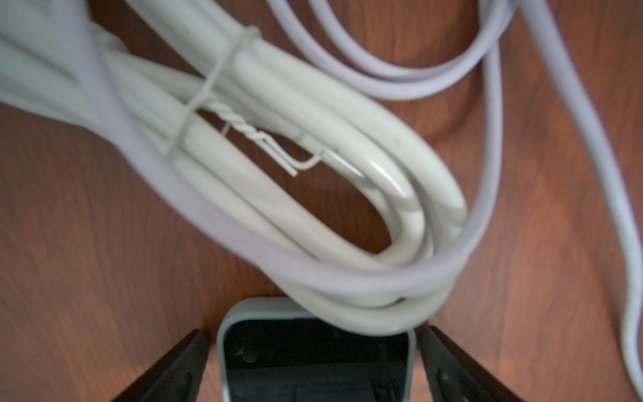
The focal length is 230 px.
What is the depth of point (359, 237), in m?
0.09
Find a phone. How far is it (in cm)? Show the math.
Location: (289, 357)
Endpoints: (217, 349), (415, 349)
Size in the image = 415 - 217 = 198 px
Physical size ≈ 7.7 cm
Depth = focal length * physical size / size in the image = 230 * 7.7 / 198 = 8.9 cm
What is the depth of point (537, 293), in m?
0.09
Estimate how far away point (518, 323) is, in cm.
9.6
